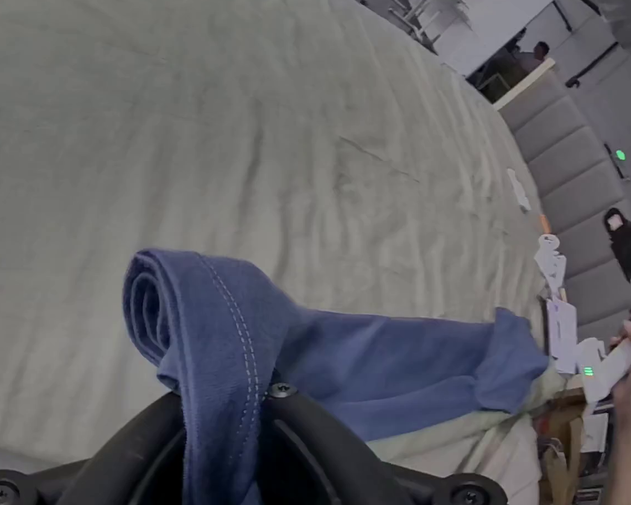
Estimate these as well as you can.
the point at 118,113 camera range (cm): 24
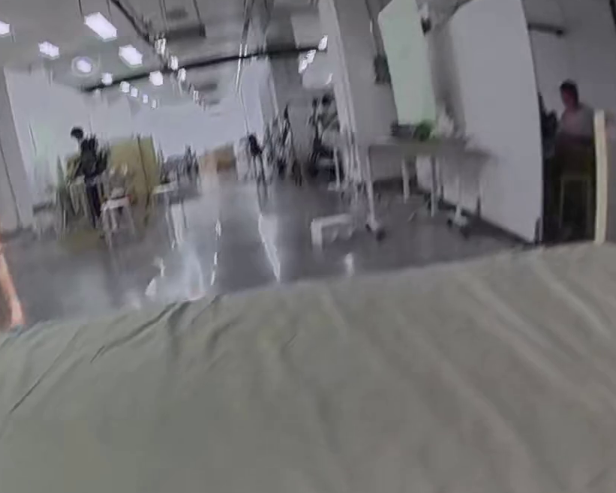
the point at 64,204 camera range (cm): 575
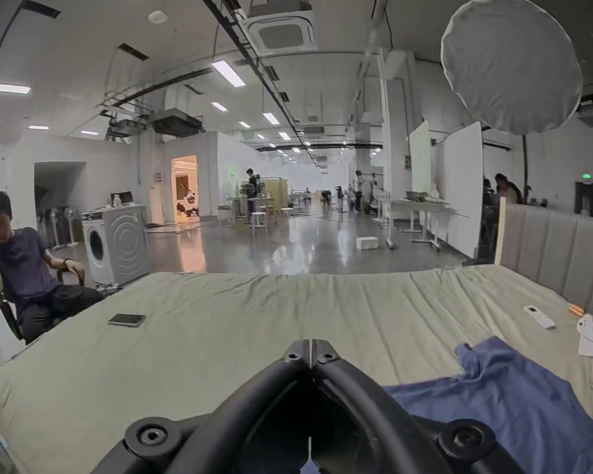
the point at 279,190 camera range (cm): 691
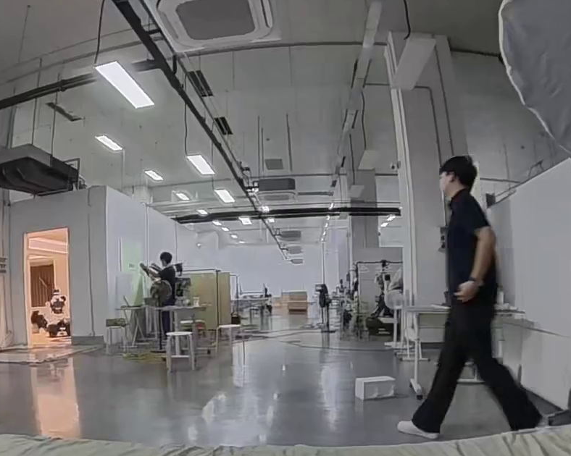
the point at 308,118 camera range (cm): 808
